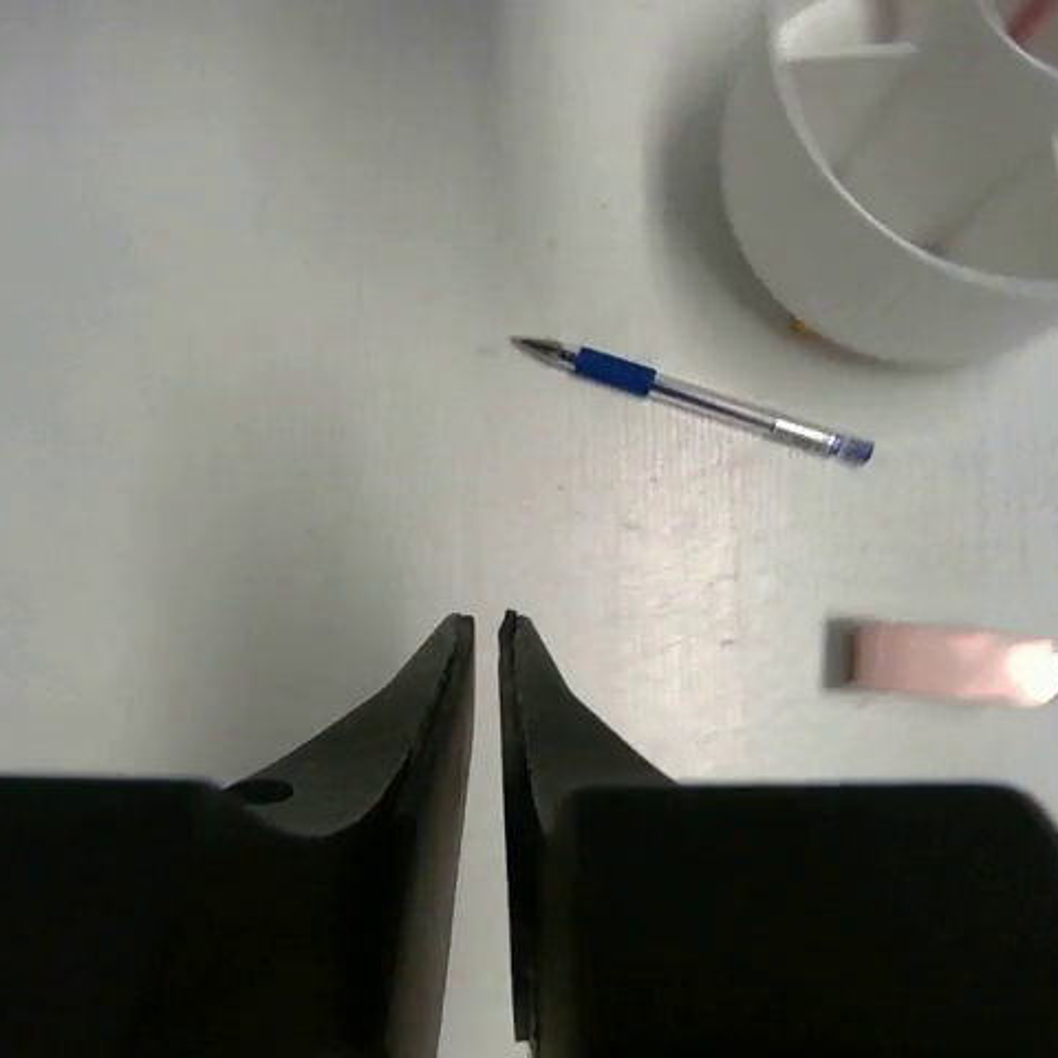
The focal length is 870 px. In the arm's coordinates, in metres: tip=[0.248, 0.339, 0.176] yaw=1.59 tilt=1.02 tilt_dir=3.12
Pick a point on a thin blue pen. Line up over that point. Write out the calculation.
Thin blue pen: at (627, 375)
Where the gripper would land: (477, 646)
Error right in the image ≈ 0.054 m
Error up in the image ≈ 0.099 m
Image right, in the arm's axes = (cos(yaw), sin(yaw)) = (cos(1.59), sin(1.59)) = (-0.019, 1.000)
Image up, in the arm's axes = (-sin(yaw), cos(yaw)) = (-1.000, -0.019)
Move = error right × image right + error up × image up = 0.054 × (-0.019, 1.000) + 0.099 × (-1.000, -0.019) = (-0.100, 0.052) m
New position = tip + move = (0.248, 0.339) + (-0.100, 0.052) = (0.148, 0.391) m
Length of the move = √((-0.100)² + 0.052²) = 0.113 m
Already lined up (within 0.02 m)? 0.113 ≥ 0.02, so no
